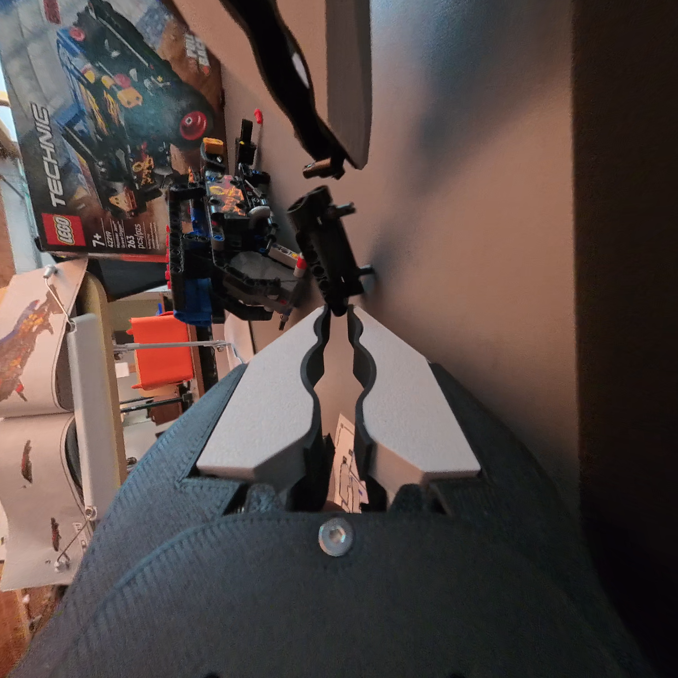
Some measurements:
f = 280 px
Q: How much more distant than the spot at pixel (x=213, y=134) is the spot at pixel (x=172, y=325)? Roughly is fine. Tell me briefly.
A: Estimated 131 centimeters.
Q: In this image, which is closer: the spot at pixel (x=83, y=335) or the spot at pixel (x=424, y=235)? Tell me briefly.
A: The spot at pixel (x=424, y=235), by the look of it.
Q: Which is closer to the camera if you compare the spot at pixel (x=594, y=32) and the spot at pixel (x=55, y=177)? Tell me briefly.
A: It looks like the spot at pixel (x=594, y=32) is nearer.
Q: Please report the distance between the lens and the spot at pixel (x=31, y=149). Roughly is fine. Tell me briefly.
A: That's 27 centimeters.
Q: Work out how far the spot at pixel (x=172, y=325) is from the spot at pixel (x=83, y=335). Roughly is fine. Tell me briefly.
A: Straight line: 153 centimeters.
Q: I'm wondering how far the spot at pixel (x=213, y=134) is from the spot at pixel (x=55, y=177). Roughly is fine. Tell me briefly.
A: Looks like 17 centimeters.
